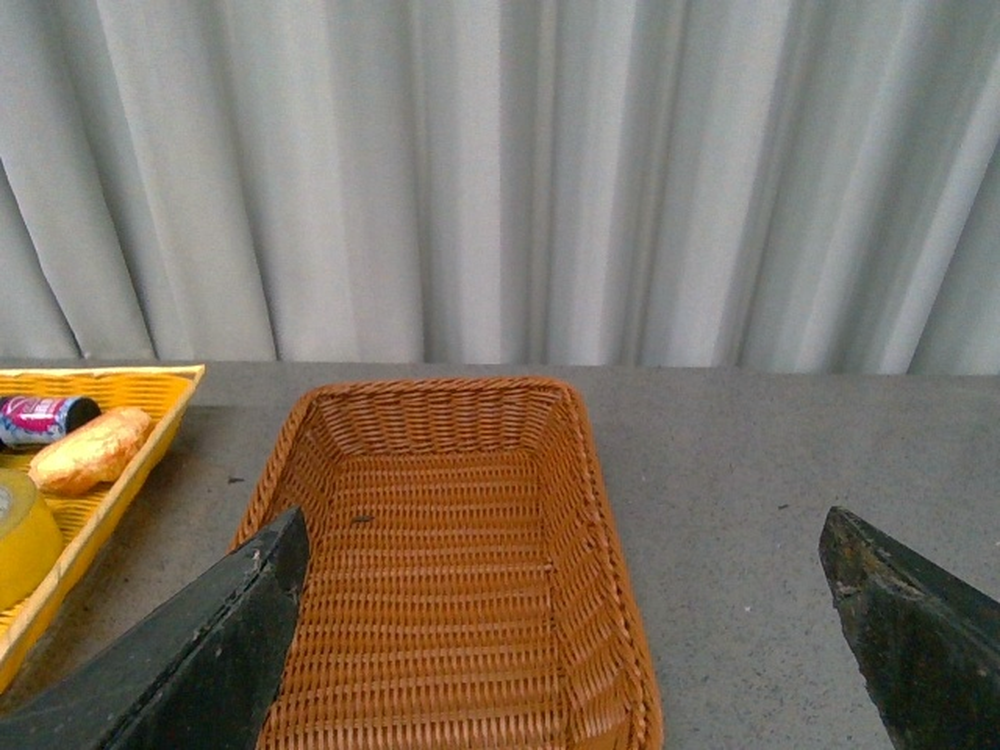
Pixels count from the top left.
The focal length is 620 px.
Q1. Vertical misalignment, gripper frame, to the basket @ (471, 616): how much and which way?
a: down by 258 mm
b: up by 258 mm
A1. a

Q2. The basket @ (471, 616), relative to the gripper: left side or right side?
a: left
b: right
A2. a

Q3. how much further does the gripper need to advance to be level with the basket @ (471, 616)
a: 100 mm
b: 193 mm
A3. b

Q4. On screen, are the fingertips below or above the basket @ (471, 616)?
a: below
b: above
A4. b

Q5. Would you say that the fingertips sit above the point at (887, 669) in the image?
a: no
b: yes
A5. b

